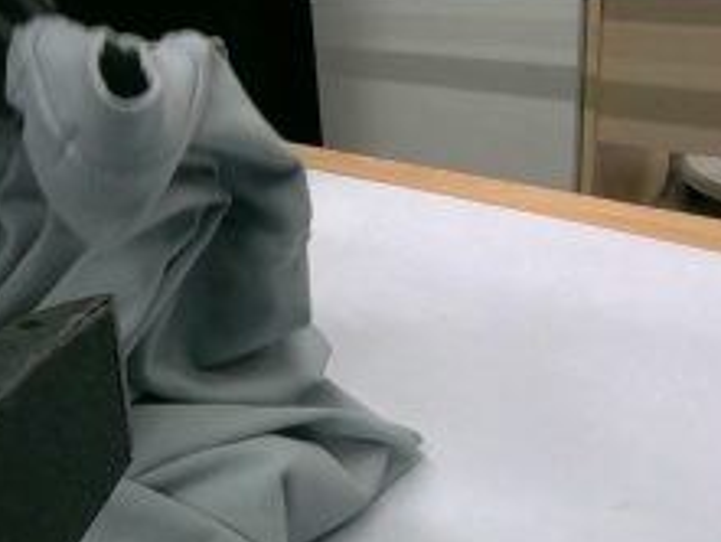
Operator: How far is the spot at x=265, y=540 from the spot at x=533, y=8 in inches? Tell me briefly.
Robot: Around 54.1in.
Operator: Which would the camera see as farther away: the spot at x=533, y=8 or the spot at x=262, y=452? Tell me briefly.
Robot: My answer is the spot at x=533, y=8.
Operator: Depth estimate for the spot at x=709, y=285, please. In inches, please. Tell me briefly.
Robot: It's about 14.6in away.
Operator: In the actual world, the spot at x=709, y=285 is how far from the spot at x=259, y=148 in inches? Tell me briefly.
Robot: Somewhere around 10.7in.
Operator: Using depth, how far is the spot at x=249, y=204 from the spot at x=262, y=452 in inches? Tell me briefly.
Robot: About 3.1in.
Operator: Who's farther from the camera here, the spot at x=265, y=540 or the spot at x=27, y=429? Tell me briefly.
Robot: The more distant is the spot at x=265, y=540.
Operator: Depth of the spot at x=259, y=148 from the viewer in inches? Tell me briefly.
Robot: The spot at x=259, y=148 sits about 8.5in away.
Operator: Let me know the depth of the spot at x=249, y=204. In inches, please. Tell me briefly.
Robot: Maybe 9.0in.
